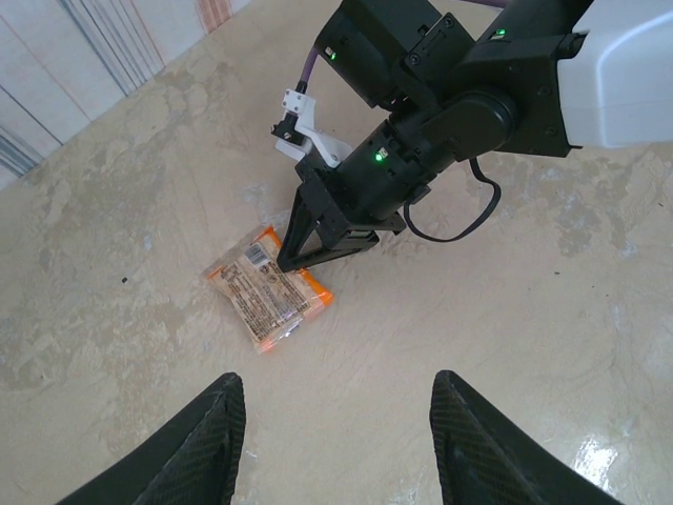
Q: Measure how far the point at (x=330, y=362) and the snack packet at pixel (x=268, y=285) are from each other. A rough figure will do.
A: Roughly 86 millimeters
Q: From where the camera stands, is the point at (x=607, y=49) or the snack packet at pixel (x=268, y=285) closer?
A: The point at (x=607, y=49)
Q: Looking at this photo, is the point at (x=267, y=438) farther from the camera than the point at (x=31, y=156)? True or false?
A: False
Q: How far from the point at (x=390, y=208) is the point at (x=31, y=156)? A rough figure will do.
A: Roughly 374 millimeters
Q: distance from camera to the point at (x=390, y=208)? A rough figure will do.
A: Roughly 307 millimeters
